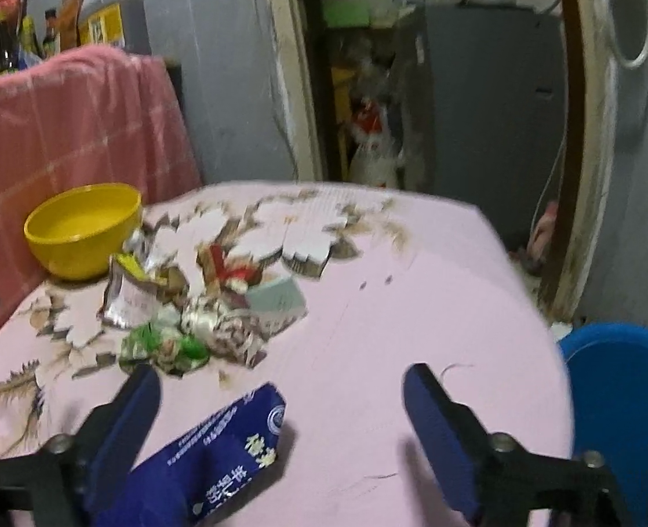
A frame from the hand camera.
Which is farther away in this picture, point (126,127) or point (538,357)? point (126,127)
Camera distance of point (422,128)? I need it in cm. approximately 114.0 centimeters
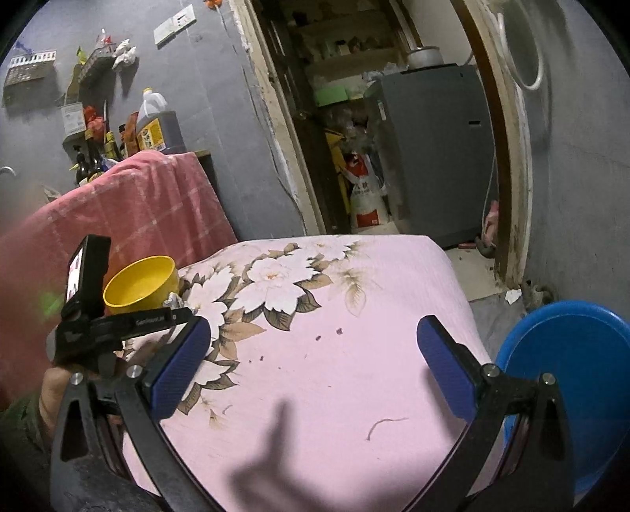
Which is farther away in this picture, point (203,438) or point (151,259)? point (151,259)
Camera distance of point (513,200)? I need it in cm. approximately 58.3 centimeters
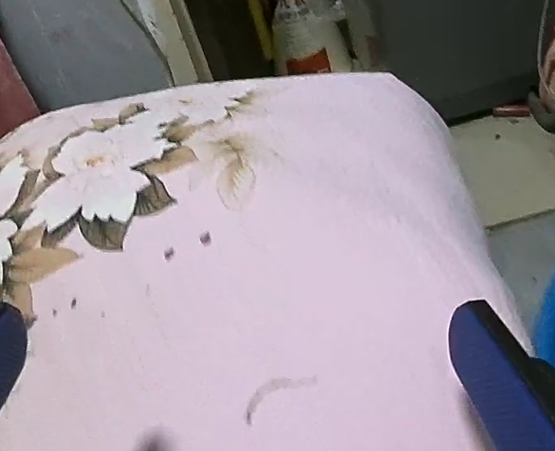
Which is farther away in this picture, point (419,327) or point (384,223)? point (384,223)
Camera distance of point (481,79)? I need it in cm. approximately 108.3 centimeters
